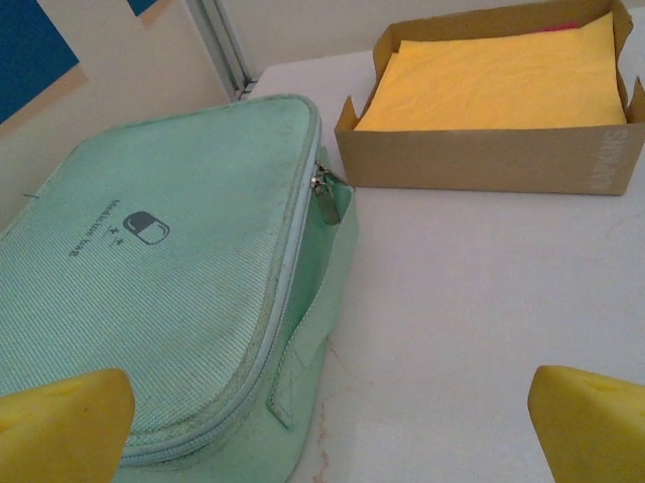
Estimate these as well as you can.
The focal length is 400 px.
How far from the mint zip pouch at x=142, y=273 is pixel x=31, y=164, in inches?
Roughly 8.1 in.
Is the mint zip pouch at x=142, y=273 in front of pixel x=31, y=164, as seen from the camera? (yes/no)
Yes.
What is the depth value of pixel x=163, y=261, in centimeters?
Its depth is about 21.4 cm.
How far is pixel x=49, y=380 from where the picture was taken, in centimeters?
Looks like 17.4 cm.
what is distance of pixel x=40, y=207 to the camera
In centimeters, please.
The camera is 28.1 cm from pixel x=40, y=207.
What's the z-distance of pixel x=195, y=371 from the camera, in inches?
6.2 in.
